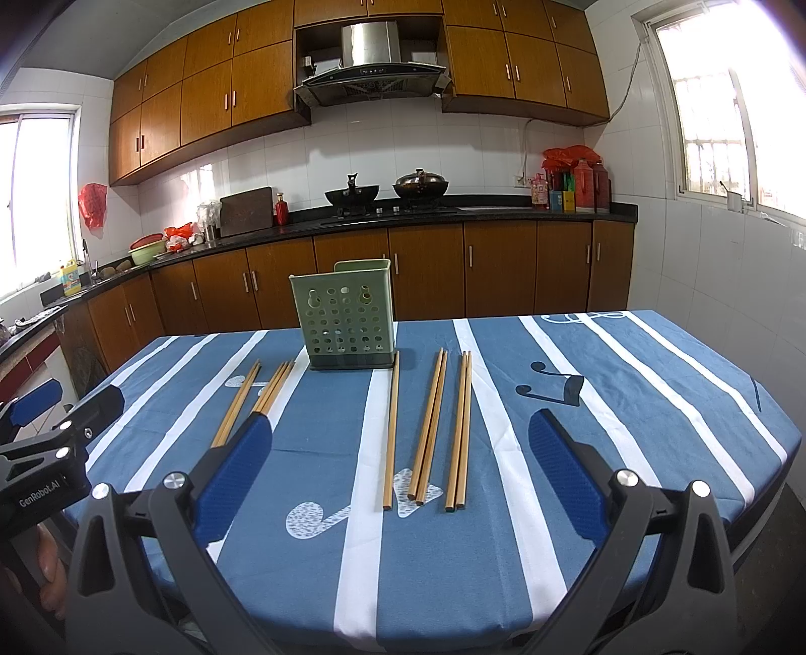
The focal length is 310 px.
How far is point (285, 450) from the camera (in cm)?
28.9
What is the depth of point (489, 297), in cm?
162.7
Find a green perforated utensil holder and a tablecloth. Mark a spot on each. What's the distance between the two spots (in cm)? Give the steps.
Green perforated utensil holder: at (348, 323), depth ≈ 41.3 cm
Tablecloth: at (630, 403), depth ≈ 29.9 cm
Gap in the image plane ≈ 36.9 cm
Depth gap = 41.3 - 29.9 = 11.4 cm
Straight-line distance = √(gap in the image plane² + depth gap²) = √(36.9² + 11.4²) = 38.6 cm
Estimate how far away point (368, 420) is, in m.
0.332
